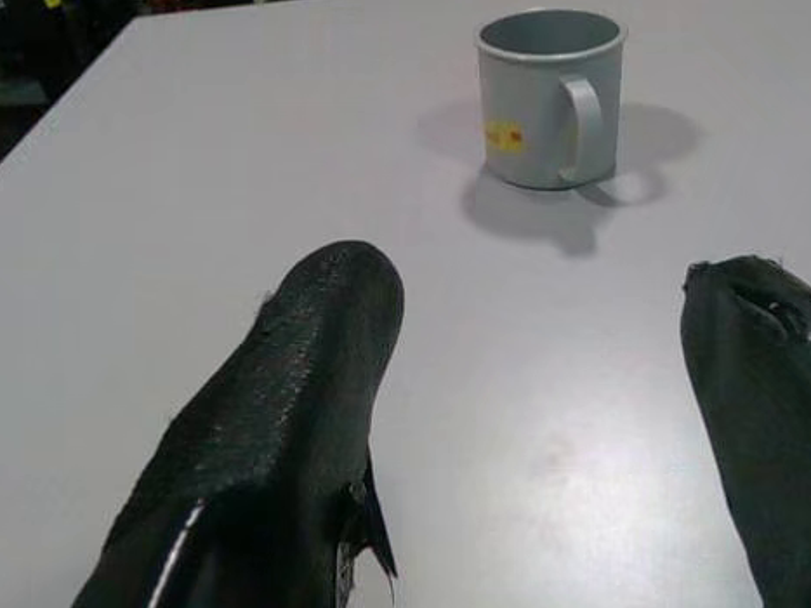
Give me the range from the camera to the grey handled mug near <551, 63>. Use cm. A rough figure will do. 34 centimeters
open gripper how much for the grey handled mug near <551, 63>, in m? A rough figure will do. 0.07 meters
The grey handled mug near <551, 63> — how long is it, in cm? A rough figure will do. 10 centimeters
